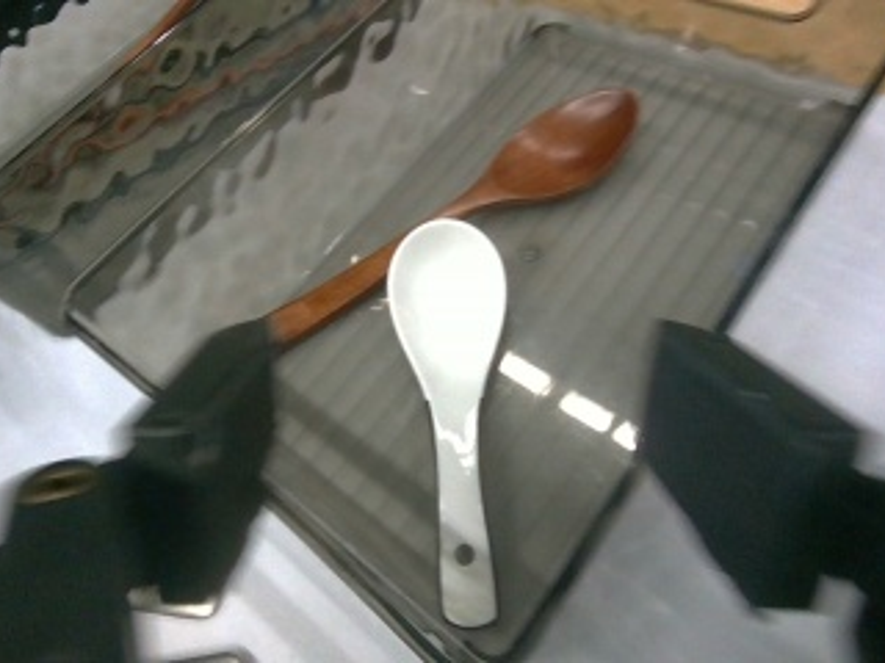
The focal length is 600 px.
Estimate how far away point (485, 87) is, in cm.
28.7
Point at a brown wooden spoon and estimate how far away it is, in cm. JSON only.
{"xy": [562, 153], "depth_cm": 23.4}
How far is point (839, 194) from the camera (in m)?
0.225
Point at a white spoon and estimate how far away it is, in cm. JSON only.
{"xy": [446, 280], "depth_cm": 21.5}
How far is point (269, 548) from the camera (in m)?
0.201
